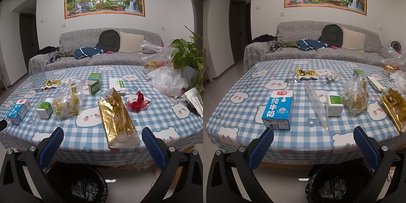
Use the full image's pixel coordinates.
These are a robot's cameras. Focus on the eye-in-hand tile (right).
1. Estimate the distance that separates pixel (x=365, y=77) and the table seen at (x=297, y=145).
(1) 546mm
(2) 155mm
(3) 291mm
(3) 291mm
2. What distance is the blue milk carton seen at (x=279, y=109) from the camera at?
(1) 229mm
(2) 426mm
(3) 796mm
(1) 229mm
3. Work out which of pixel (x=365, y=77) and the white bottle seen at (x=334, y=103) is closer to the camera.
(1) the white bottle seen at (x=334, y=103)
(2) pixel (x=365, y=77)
(1) the white bottle seen at (x=334, y=103)
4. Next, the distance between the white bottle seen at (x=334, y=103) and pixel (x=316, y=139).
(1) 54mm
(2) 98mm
(2) 98mm
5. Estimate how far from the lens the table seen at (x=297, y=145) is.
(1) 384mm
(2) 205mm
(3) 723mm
(2) 205mm
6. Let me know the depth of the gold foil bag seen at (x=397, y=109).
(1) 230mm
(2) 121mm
(1) 230mm
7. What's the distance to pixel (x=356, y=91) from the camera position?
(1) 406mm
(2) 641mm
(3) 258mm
(3) 258mm
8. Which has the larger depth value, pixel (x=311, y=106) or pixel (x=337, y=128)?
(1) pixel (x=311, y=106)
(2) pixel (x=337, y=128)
(1) pixel (x=311, y=106)
